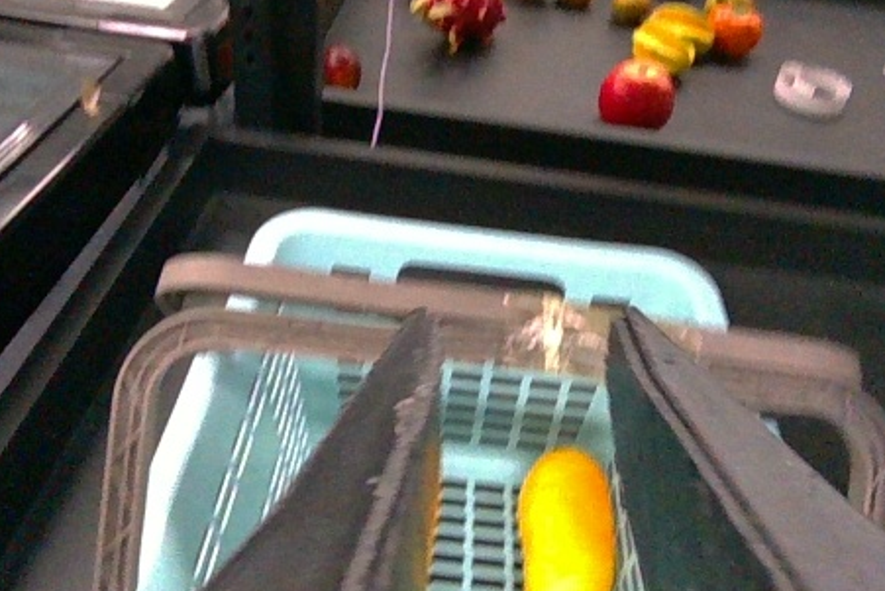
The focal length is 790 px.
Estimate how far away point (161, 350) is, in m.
0.29
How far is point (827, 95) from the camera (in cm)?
116.1
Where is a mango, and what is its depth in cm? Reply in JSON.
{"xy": [566, 533], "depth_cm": 49.3}
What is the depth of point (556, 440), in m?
0.57
